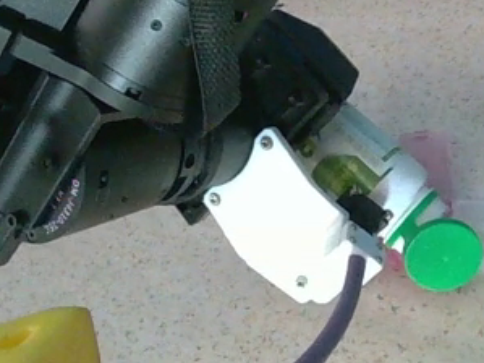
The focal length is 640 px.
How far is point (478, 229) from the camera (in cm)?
35.3
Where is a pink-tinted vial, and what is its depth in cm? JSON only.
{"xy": [431, 149], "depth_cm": 42.9}
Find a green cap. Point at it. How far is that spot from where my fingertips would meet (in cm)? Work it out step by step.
Where the fingertips would meet: at (312, 339), depth ≈ 9.3 cm
Green cap: at (444, 255), depth ≈ 30.7 cm
Forward = object depth - fingertip depth = 30.7 - 9.3 = 21.4 cm
Right of the fingertips ≈ 6.7 cm
Down from the fingertips ≈ 3.9 cm
Total distance = √(forward² + right² + down²) = √(21.4² + 6.7² + 3.9²) = 22.8 cm
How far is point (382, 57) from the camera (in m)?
0.535
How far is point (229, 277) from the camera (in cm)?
42.1
